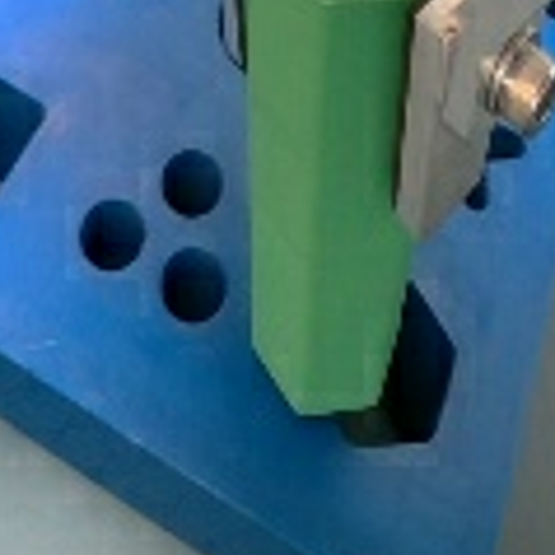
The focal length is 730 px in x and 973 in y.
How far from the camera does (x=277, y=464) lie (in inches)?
7.49

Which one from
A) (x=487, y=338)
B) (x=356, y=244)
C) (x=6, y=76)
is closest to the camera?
(x=356, y=244)

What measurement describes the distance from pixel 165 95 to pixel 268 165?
97 mm

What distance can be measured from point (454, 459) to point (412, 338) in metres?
0.038

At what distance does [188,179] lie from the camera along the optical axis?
232 millimetres

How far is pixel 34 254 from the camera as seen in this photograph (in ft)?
0.679

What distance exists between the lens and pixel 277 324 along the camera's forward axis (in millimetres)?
174

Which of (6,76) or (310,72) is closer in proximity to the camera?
(310,72)

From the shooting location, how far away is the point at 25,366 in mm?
195

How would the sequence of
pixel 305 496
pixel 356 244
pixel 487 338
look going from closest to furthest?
pixel 356 244 < pixel 305 496 < pixel 487 338

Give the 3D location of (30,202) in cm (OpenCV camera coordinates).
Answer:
(-7.1, -1.6, 21.3)

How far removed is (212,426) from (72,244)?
5.7 cm

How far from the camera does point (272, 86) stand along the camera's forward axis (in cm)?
13.2

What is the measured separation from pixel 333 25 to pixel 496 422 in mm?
118

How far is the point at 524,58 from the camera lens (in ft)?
0.347

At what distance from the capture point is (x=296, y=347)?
16.9 centimetres

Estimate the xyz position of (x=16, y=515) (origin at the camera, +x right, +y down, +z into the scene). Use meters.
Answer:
(-0.080, 0.055, 0.229)

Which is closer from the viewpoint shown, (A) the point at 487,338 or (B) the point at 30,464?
(A) the point at 487,338

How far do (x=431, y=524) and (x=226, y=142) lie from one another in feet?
0.345

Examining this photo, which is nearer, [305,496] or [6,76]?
[305,496]

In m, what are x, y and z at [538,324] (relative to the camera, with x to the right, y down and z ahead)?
(0.078, 0.010, 0.213)

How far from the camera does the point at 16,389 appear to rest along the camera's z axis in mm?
210

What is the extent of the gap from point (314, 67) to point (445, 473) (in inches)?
4.17
